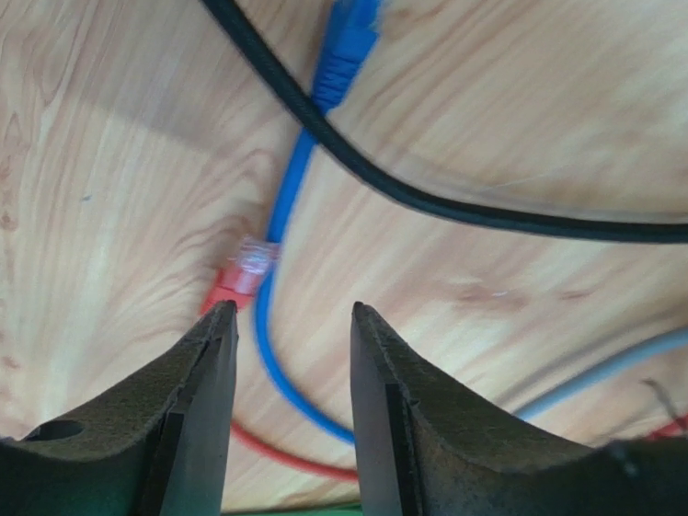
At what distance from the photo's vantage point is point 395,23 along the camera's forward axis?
5.67 inches

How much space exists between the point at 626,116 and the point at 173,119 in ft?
0.406

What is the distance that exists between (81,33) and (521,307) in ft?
0.569

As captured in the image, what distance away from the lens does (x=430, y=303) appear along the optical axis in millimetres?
227

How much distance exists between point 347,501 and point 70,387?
183mm

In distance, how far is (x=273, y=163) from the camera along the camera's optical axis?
17.6cm

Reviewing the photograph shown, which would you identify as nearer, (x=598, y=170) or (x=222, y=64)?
(x=222, y=64)

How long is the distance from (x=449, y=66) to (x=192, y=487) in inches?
4.63

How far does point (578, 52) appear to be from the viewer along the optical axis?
150 mm

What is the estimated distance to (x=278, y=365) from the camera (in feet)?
0.846

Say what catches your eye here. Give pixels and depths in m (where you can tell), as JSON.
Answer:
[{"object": "blue cable", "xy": [329, 58]}, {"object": "loose red plug", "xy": [246, 272], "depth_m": 0.206}]

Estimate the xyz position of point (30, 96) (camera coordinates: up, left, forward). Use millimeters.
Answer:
(45, 87, 158)

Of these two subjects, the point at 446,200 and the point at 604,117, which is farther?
the point at 446,200

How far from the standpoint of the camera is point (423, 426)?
77 mm

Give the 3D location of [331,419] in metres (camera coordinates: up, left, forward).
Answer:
(-0.080, 0.007, 0.297)

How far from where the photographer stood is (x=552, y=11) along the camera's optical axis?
14.2cm

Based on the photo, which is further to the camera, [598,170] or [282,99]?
[598,170]

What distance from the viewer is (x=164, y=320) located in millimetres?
236
